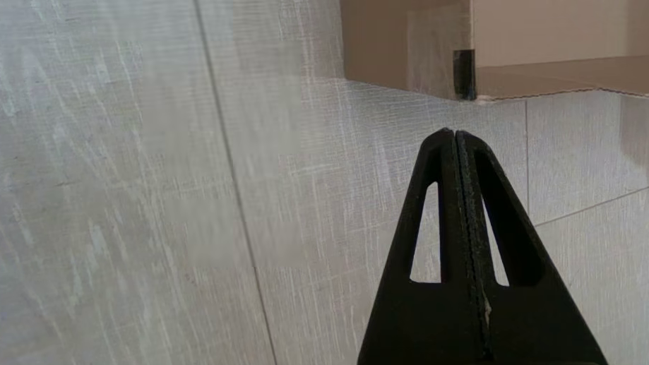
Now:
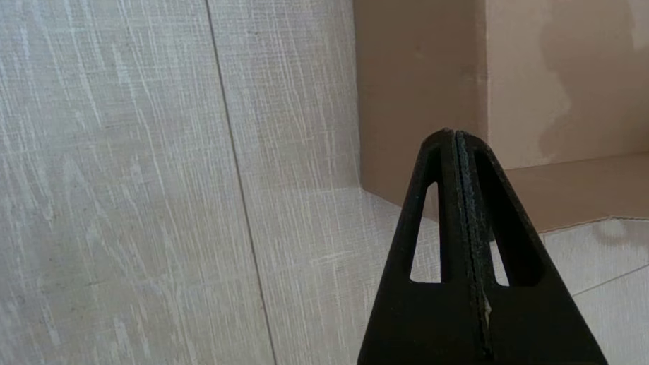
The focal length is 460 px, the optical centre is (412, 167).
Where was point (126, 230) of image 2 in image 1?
[95, 131]
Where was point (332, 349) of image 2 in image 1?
[312, 261]
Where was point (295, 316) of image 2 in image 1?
[274, 227]
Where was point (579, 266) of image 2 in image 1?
[561, 190]
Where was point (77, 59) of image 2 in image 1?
out of view
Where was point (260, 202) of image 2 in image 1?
[236, 109]
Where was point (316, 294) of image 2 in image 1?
[294, 205]
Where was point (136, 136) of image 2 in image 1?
[100, 32]
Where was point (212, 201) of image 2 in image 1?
[185, 106]
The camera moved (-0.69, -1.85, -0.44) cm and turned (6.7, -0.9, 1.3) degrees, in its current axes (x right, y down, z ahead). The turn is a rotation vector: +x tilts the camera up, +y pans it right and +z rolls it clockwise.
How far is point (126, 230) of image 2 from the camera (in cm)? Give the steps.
In image 1: (95, 131)
Lens distortion: small
Corrected for the turn = (95, 131) rotated by (-6.7, 0.9, -1.3) degrees = (106, 192)
Parallax in y = 192 - 230 = -38 px
Pixels from centre = 192 - 167 = 25 px
Depth = (focal length · move down - pixels from centre · move ahead) / parallax = (460 · (-1.85) - 25 · (-0.44)) / (-38) = (-851 - (-11)) / (-38) = -840 / (-38) = 22.1 cm
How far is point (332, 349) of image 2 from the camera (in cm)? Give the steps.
In image 1: (312, 261)
Lens distortion: small
Corrected for the turn = (312, 261) rotated by (-6.7, 0.9, -1.3) degrees = (319, 321)
Parallax in y = 321 - 349 = -28 px
Pixels from centre = 321 - 167 = 154 px
Depth = (focal length · move down - pixels from centre · move ahead) / parallax = (460 · (-1.85) - 154 · (-0.44)) / (-28) = (-851 - (-67.76)) / (-28) = -783.24 / (-28) = 28.0 cm
